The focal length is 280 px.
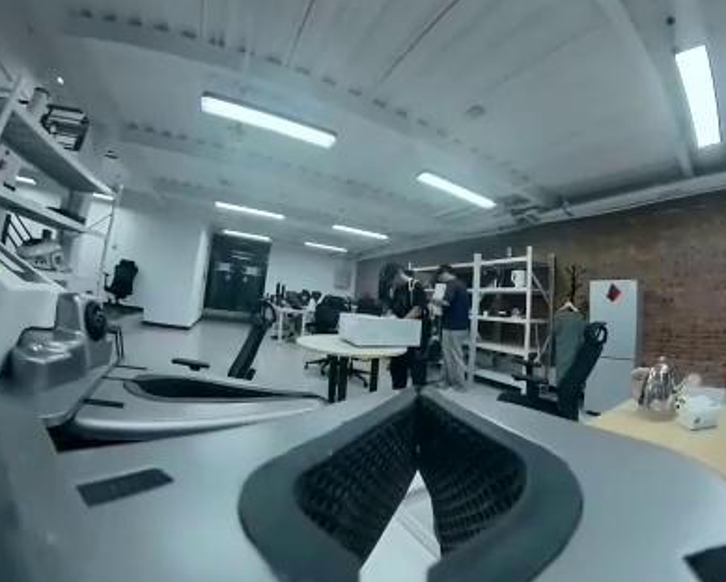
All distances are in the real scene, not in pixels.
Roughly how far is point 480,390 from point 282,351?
3.413 m

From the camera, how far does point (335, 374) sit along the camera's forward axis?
2.729 meters

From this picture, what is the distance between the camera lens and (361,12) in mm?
1259

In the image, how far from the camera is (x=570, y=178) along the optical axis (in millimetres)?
2769

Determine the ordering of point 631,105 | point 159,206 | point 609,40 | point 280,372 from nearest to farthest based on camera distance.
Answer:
point 609,40 < point 631,105 < point 280,372 < point 159,206

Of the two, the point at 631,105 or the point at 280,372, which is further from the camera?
the point at 280,372

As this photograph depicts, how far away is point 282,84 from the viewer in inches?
73.18

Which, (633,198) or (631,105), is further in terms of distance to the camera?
(633,198)

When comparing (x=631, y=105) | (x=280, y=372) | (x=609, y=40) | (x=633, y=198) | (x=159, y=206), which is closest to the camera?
(x=609, y=40)

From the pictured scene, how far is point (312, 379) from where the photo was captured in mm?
3764

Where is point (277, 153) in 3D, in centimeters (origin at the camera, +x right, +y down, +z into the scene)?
(-116.0, -172.4, 340.9)

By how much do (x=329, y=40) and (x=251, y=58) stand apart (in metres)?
0.660

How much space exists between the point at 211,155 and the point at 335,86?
7.281 feet

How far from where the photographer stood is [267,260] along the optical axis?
604.9 cm

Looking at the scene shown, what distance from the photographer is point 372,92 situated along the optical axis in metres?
2.039

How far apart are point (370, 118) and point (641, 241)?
334.7cm

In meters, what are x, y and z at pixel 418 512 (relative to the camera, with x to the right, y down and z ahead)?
(0.081, 0.397, 0.440)

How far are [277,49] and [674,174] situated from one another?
4.384 m

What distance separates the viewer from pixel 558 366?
274.8 centimetres

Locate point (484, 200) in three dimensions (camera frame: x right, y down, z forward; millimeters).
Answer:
(1439, -1082, 3059)

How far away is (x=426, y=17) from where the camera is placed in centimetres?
121.6

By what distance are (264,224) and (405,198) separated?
2.982 m
